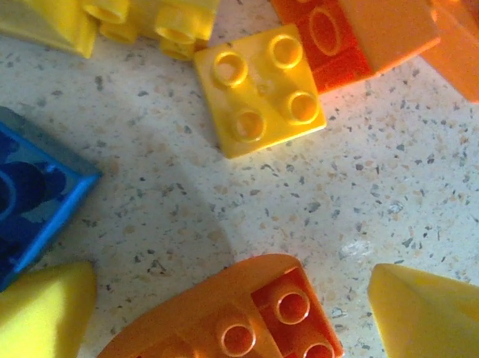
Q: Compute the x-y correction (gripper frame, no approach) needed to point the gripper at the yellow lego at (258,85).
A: Go 0.007 metres right and 0.052 metres up.
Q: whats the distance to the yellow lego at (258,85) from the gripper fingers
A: I'd put it at 0.057 metres.
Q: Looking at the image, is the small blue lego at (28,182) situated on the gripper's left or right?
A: Easy: left.
